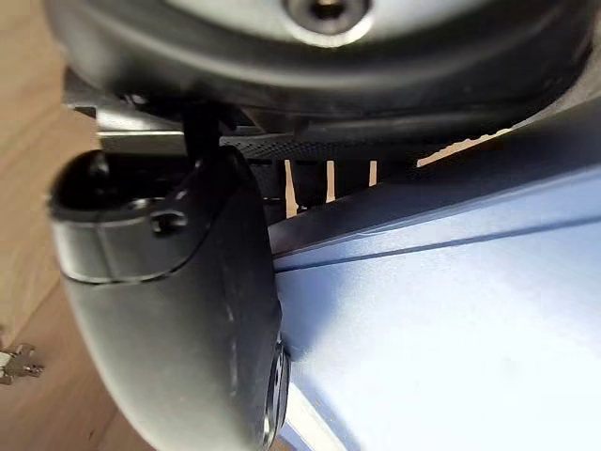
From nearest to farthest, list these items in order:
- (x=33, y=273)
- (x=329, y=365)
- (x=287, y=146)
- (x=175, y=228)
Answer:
1. (x=175, y=228)
2. (x=287, y=146)
3. (x=329, y=365)
4. (x=33, y=273)

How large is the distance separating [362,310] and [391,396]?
43mm

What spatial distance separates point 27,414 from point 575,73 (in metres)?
0.584

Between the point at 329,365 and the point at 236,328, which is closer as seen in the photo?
the point at 236,328

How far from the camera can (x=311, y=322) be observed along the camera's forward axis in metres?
0.093

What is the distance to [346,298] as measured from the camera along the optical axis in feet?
0.257

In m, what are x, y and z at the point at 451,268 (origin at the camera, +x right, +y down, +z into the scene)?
(0.030, 0.008, 0.060)

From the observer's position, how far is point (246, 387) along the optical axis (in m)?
0.064

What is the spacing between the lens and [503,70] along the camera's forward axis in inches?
1.74

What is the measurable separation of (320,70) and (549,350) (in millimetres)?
73

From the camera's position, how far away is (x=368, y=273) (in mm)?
70

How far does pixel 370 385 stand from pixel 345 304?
40 mm

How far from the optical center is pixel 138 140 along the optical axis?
51mm

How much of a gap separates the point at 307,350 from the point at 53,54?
0.468 metres

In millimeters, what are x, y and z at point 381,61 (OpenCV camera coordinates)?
(11, -25, 41)

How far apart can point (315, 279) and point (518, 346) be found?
0.163 feet

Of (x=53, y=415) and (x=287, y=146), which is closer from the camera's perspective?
(x=287, y=146)

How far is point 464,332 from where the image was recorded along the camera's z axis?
0.068m

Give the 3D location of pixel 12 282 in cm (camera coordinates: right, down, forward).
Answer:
(-35.3, 6.1, 32.7)

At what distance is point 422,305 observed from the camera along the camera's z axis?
0.069 metres

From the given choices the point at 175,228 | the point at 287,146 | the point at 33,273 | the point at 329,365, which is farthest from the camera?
the point at 33,273

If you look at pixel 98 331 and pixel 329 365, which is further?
pixel 329 365

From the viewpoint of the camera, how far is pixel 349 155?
75 mm
